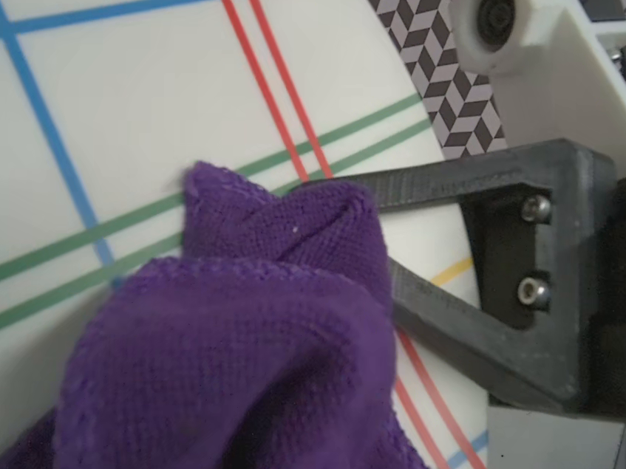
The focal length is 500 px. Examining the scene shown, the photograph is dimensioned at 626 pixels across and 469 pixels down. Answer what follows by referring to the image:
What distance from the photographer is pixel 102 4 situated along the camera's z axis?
96 millimetres

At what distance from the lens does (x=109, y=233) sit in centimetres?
9.0

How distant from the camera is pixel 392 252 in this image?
124mm

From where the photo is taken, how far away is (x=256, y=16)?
120 millimetres

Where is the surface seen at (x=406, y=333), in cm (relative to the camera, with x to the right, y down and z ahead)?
(2.1, 2.2, 12.7)

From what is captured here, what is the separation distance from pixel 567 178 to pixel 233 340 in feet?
0.303

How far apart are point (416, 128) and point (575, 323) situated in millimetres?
57

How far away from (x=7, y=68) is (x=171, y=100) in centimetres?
3.3

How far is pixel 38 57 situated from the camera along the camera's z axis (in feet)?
0.285

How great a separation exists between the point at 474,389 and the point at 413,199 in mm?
52

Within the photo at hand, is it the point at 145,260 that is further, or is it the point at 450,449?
the point at 450,449

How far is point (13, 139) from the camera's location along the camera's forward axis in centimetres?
8.2

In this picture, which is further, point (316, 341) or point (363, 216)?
point (363, 216)

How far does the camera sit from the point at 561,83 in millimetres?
156

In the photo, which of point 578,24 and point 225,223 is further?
point 578,24

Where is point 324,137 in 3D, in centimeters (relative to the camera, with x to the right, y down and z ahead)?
(0.2, -2.4, 12.7)

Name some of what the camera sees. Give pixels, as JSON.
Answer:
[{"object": "cloth", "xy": [227, 394]}]

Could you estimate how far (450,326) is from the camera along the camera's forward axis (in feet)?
0.385
